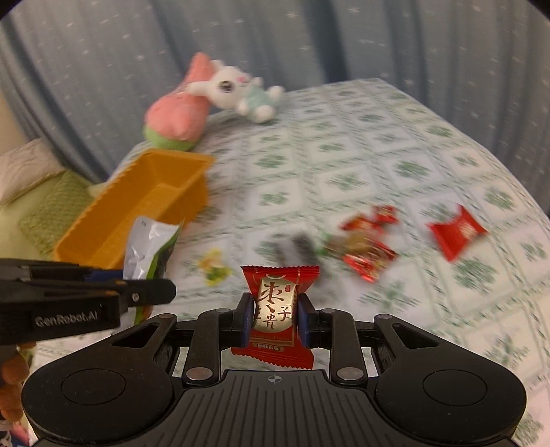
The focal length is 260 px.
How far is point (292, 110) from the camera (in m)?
0.534
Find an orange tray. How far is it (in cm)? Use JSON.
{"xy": [163, 186], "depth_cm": 44.7}
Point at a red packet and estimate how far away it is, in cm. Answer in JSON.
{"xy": [275, 343], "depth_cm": 12.7}
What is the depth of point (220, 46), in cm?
62.4
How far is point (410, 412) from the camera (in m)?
0.040
